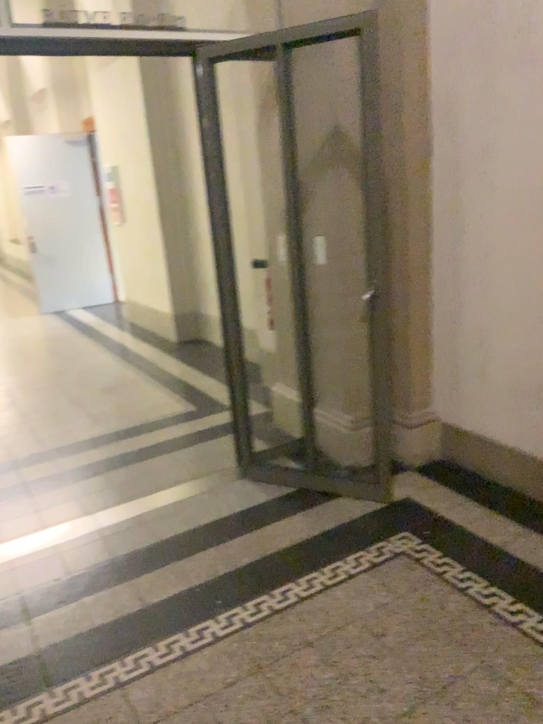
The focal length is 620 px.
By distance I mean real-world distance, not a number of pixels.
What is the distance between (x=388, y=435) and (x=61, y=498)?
1.76 metres

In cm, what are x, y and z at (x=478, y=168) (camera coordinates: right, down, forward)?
(92, -86, 277)

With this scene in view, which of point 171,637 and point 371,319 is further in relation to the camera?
point 371,319

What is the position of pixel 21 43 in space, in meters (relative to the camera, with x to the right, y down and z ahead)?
(-1.02, -1.30, 2.54)

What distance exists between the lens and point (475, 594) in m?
2.29

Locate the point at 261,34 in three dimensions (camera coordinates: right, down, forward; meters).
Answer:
(-0.04, -1.39, 2.65)

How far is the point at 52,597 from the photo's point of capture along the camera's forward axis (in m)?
2.47

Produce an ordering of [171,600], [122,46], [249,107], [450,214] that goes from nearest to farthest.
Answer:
1. [171,600]
2. [122,46]
3. [450,214]
4. [249,107]

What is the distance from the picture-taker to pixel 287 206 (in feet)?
11.1

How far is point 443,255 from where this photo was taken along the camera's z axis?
306 cm

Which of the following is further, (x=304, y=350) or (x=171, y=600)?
(x=304, y=350)

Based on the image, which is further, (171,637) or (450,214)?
(450,214)

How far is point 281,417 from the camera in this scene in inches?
150

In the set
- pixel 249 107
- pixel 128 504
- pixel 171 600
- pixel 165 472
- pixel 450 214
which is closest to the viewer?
pixel 171 600

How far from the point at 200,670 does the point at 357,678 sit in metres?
0.51

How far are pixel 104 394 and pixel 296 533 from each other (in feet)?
8.41

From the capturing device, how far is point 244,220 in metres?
4.70

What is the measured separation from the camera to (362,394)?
3.27m

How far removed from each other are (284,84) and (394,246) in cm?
92

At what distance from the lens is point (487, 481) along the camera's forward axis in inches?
122

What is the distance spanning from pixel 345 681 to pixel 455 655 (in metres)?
0.37

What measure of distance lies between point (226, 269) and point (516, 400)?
1.49 meters

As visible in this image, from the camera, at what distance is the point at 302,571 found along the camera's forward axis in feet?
8.26
